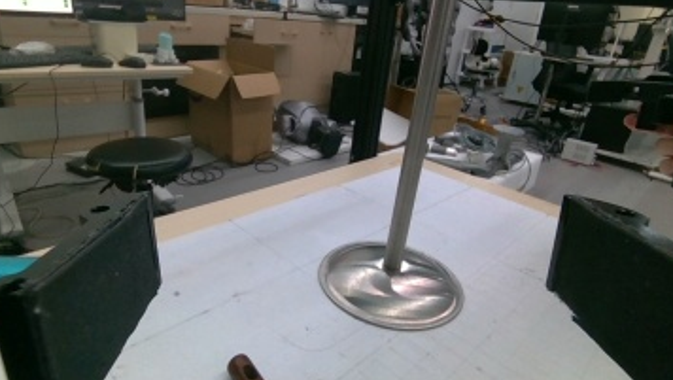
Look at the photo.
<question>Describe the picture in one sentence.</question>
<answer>Two dark gripper jaws are open over a white-topped table where a metal pole rises from a shiny round base, with a cluttered lab or workshop behind it containing a black stool, a cardboard box and various equipment.</answer>
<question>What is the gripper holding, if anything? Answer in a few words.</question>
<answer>Nothing; its jaws are open</answer>
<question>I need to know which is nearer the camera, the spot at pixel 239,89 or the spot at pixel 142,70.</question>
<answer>The spot at pixel 142,70.</answer>
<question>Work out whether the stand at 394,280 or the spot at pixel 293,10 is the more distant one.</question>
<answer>The spot at pixel 293,10.</answer>
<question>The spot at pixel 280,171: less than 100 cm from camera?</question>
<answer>Nope.</answer>
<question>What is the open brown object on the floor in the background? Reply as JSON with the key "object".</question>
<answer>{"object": "cardboard box"}</answer>
